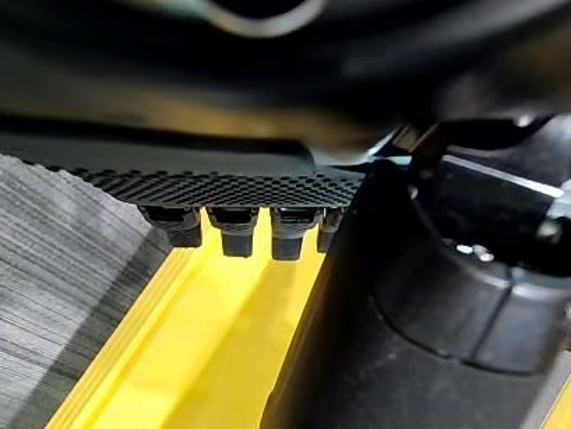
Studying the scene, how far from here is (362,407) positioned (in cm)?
6.7

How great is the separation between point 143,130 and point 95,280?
0.60 m

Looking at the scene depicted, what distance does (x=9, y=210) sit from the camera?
513 mm

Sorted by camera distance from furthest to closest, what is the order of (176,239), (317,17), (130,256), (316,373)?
(130,256)
(176,239)
(316,373)
(317,17)

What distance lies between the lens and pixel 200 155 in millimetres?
69

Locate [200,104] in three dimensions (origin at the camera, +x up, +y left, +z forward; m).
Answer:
(0.014, 0.011, 0.057)

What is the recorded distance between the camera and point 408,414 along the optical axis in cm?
6.5

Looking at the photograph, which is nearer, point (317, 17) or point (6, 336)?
point (317, 17)

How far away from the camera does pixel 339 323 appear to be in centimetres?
6.7

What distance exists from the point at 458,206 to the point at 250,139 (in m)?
0.03

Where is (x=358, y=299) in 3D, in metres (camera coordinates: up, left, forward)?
(-0.013, -0.011, 0.064)

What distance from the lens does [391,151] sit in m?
0.06

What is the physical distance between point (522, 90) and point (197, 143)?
0.140ft

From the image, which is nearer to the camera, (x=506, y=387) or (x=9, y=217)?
(x=506, y=387)

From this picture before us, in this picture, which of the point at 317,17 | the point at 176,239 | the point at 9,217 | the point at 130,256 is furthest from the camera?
the point at 130,256

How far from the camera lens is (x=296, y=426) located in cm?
7.5

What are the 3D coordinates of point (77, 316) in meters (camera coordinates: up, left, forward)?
(-0.146, 0.298, 0.584)

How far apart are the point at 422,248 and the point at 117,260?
614 millimetres

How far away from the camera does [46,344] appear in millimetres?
562

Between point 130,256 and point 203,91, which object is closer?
point 203,91

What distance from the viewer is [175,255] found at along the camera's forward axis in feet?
1.57

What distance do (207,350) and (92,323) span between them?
0.725 ft
